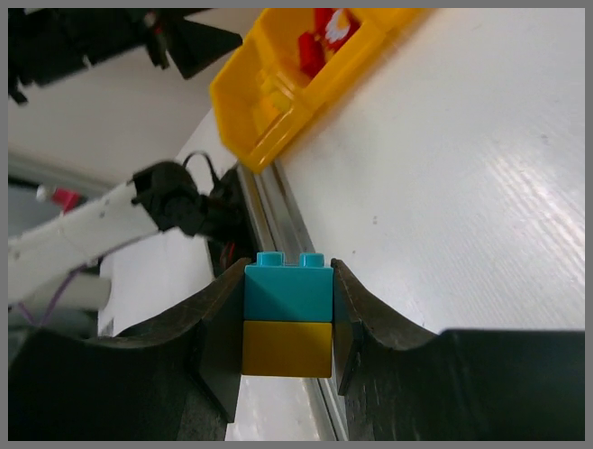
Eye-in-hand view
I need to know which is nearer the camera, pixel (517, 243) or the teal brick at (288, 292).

the teal brick at (288, 292)

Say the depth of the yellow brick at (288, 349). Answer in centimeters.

11.9 centimeters

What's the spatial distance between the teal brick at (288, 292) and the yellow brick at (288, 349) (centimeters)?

1.9 centimeters

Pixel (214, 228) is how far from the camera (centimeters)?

49.1 centimeters

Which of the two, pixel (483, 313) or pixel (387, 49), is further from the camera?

pixel (387, 49)

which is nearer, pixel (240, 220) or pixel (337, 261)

pixel (337, 261)

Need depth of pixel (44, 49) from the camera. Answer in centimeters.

30.3 centimeters

